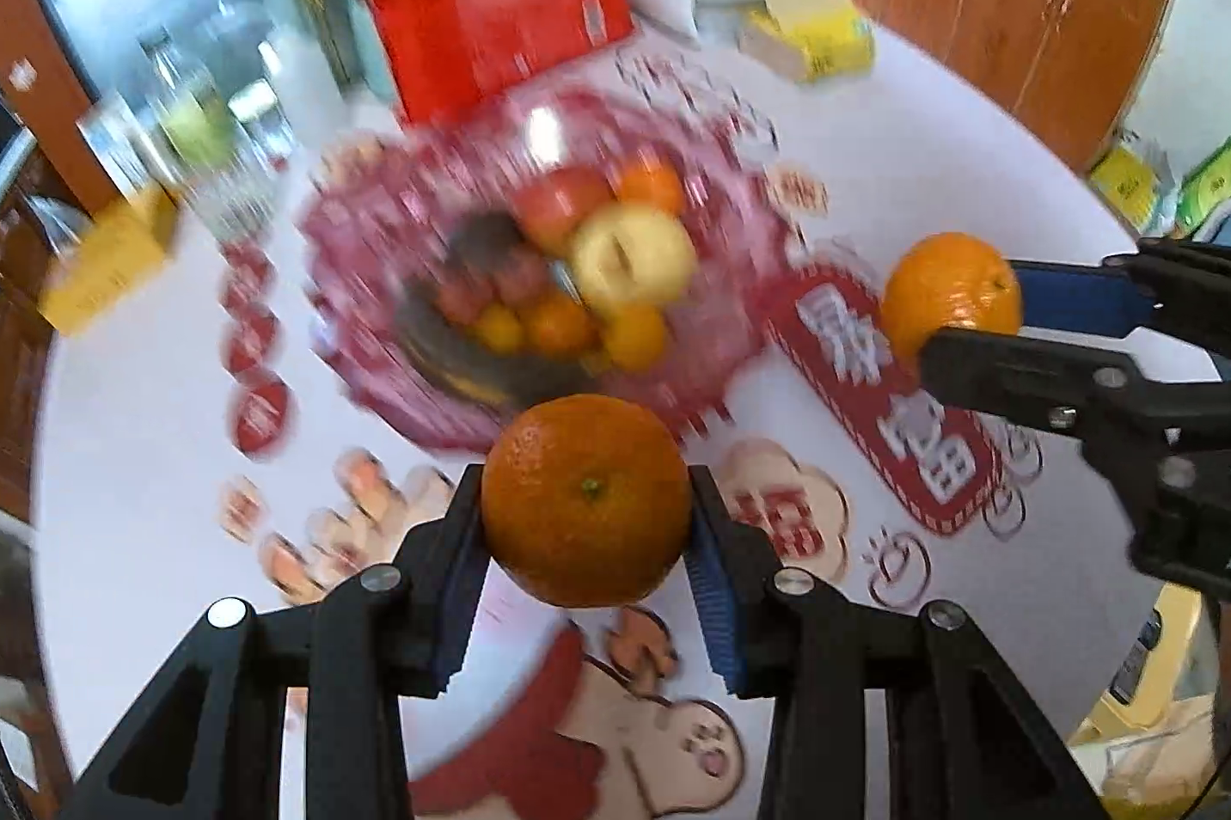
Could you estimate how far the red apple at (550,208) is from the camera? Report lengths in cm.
31.0

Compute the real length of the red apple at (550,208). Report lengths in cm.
6.1

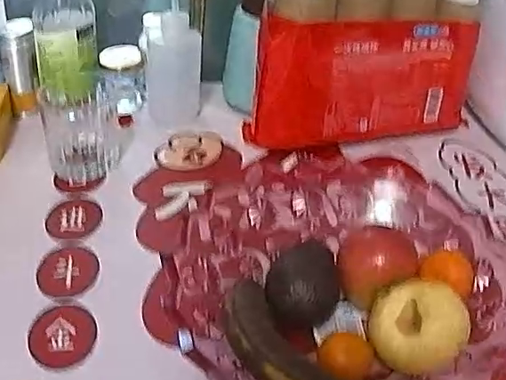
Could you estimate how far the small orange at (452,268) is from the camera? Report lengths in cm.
40.2

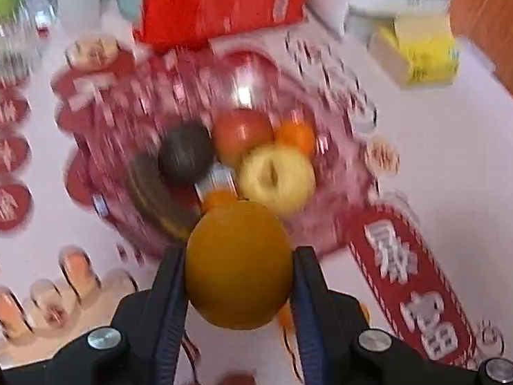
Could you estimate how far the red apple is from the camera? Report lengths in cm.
41.4

